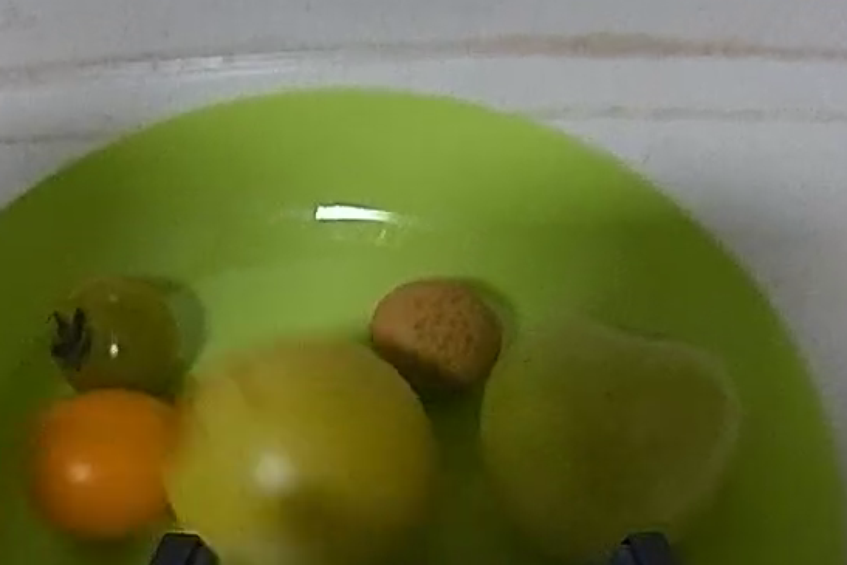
Working left-to-right across the frame, which of the green pear-like fruit near [609, 432] and the small brown fruit near [437, 333] gets handled last, the green pear-like fruit near [609, 432] or the small brown fruit near [437, 333]?
A) the green pear-like fruit
B) the small brown fruit
A

If things can only be pushed rightward in the camera's view, which of the green pear-like fruit near [609, 432] or the small brown fruit near [437, 333] should be pushed to widen the gap between them?
A) the green pear-like fruit
B) the small brown fruit
A

